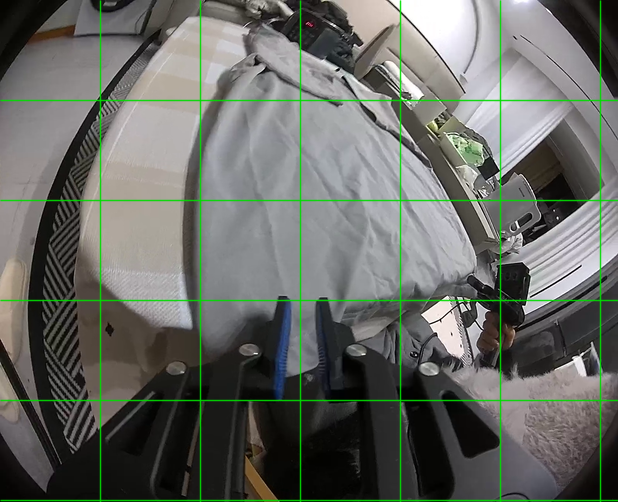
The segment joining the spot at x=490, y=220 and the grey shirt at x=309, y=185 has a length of 76.1 centimetres.
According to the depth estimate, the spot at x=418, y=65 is 212.7 centimetres from the camera.
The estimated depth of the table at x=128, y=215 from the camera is 11.2 centimetres.
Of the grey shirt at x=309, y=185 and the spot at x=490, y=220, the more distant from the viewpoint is the spot at x=490, y=220.
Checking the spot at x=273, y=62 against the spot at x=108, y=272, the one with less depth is the spot at x=108, y=272.
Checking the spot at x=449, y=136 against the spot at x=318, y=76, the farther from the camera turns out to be the spot at x=449, y=136.
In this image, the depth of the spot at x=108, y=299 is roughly 9.5 centimetres.
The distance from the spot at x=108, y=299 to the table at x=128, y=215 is 5.0 centimetres.
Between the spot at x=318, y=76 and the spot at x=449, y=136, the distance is 47.2 centimetres.
